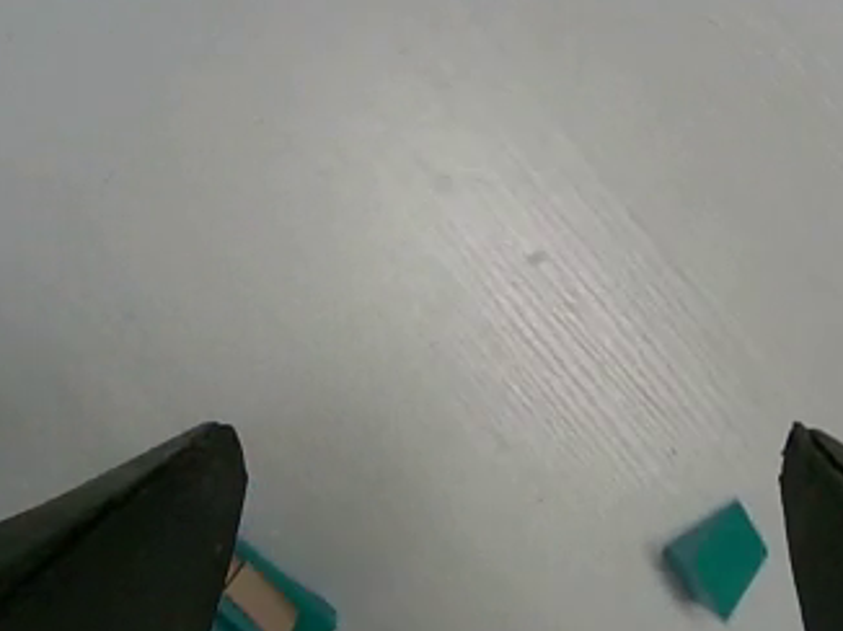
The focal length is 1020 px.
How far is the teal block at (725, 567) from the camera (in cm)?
36.0
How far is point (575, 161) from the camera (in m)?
0.39
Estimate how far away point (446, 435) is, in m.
0.37
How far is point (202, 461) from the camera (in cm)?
13.3
